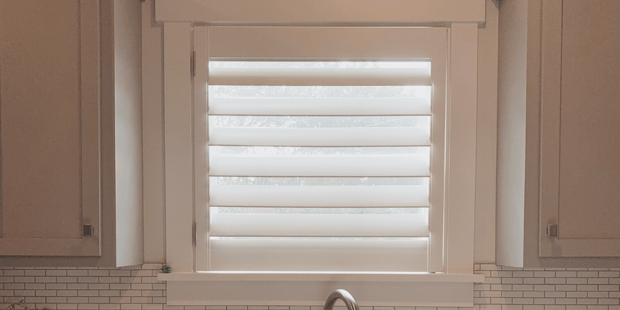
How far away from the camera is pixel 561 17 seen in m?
1.43

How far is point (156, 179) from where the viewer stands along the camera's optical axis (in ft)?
5.56

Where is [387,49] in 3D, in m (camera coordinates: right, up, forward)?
(0.29, 0.39, 1.64)

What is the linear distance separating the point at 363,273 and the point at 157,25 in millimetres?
1221

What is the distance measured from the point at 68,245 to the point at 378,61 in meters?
1.24

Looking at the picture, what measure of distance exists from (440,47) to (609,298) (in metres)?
1.20

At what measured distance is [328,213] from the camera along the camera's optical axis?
1.68m

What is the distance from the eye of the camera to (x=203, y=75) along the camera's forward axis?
1.65 m

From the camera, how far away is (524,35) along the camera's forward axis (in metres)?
1.47

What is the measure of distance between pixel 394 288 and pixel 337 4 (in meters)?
1.08

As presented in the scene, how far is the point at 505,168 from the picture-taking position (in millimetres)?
1622

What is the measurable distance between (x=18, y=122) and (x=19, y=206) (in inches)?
10.6

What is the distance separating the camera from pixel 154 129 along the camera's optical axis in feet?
5.54

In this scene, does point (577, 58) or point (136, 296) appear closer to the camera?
point (577, 58)

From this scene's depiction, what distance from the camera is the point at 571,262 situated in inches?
57.3

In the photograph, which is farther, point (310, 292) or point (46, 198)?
point (310, 292)

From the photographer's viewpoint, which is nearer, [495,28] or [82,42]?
[82,42]

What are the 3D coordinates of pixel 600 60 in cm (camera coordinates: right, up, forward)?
(94, 31, 143)

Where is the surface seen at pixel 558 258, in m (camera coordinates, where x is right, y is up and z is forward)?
(0.82, -0.34, 1.46)

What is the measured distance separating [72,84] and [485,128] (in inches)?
57.7

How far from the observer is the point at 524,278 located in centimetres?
172
